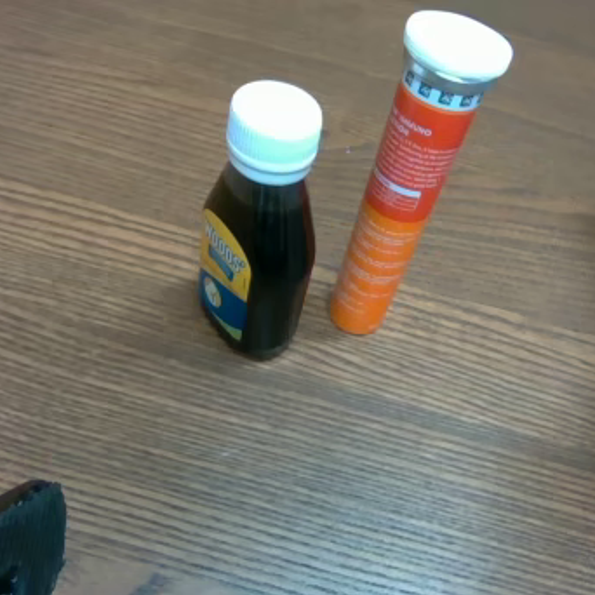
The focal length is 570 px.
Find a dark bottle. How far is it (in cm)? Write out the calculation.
Position in the image: (258, 233)
Edges: (204, 216), (310, 221)
Apparent size = sqrt((310 - 204)**2 + (221 - 216)**2) = 106 px
True size ~ 4.0 cm
Depth = focal length * true size / apparent size = 570 * 4.0 / 106 = 21.5 cm
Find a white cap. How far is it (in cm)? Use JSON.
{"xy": [274, 127], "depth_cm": 17.2}
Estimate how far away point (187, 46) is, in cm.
40.5
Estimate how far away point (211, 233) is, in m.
0.216
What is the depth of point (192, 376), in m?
0.240
